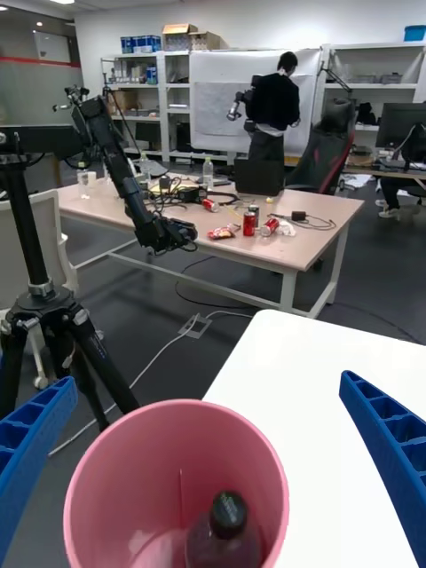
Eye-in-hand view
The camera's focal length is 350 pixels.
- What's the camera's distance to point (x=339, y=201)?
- approximately 205 centimeters
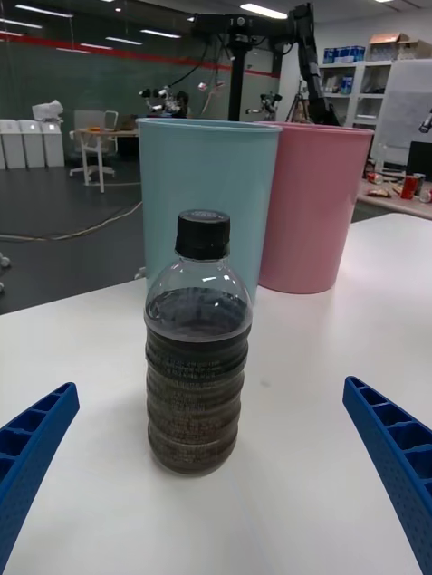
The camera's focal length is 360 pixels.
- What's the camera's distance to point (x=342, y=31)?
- approximately 654 centimeters
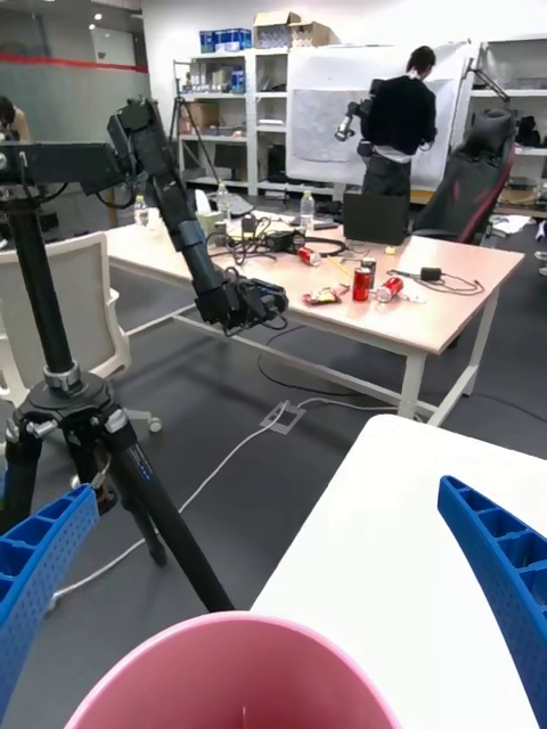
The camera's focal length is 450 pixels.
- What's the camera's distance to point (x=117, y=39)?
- approximately 640 centimeters
